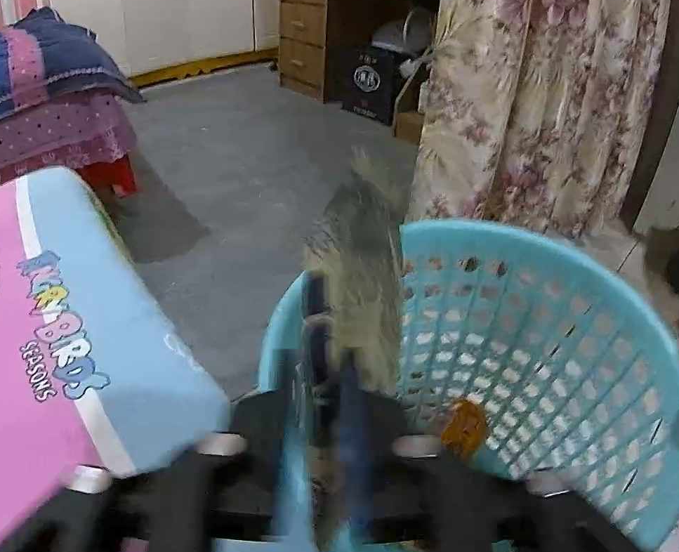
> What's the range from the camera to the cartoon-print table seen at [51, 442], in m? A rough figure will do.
0.17 m
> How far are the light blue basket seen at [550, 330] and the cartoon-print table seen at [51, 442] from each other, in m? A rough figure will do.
0.34 m
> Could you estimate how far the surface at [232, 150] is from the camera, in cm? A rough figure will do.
151 cm
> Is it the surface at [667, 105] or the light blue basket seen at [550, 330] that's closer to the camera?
The light blue basket seen at [550, 330]
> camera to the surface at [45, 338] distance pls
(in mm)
213 mm
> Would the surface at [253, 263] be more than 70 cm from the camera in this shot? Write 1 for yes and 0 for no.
1
